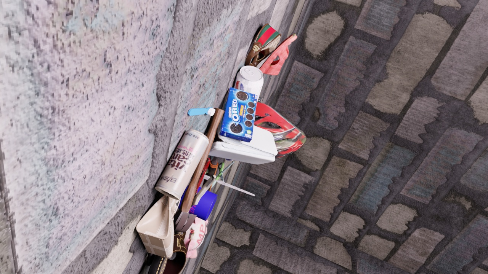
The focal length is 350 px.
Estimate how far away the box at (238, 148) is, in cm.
98.0
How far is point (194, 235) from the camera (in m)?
1.146
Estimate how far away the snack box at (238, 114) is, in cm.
92.0
